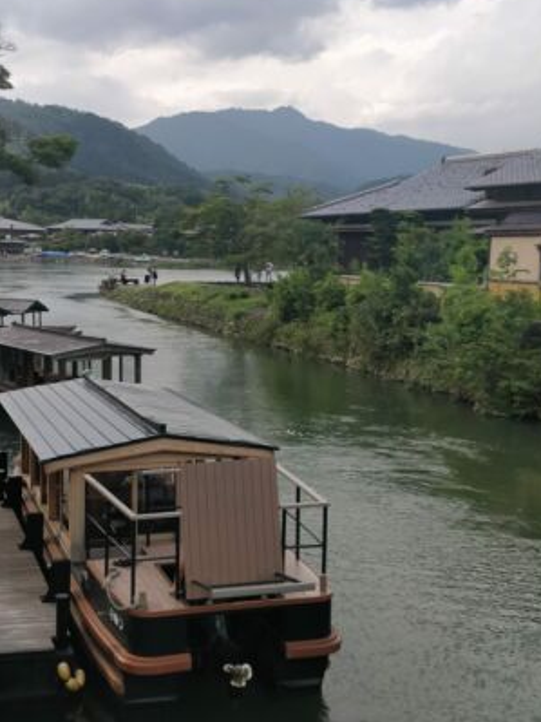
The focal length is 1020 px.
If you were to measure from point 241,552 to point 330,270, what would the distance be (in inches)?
1575

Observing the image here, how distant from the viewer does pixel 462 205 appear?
48551 millimetres

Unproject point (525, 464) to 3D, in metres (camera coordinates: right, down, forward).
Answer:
(6.27, 2.55, 25.76)

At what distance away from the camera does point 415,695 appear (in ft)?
41.4

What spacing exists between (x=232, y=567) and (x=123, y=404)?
13.0ft

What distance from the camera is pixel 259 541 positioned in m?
11.7

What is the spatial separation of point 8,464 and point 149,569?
8.17m

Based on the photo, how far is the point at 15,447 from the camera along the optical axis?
25.5m

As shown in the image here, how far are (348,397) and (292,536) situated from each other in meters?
17.2

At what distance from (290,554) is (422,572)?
422 cm

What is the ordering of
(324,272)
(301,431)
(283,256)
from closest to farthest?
(301,431) < (324,272) < (283,256)

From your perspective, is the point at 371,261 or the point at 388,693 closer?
the point at 388,693

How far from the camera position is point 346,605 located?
50.8ft

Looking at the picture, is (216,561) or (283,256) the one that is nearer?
(216,561)

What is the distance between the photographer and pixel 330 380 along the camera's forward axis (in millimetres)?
39183

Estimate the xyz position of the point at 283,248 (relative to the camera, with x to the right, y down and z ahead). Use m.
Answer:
(0.72, -6.62, 60.59)

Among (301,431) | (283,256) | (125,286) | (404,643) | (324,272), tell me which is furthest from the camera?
(125,286)

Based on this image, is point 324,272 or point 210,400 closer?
point 210,400

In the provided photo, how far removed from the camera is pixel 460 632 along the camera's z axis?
14.6 metres

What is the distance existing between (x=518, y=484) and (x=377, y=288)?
20.1 metres

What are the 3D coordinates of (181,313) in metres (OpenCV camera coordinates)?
(-5.39, -2.85, 61.76)

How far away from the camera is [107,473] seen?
13.1 metres

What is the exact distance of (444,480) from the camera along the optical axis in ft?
77.0
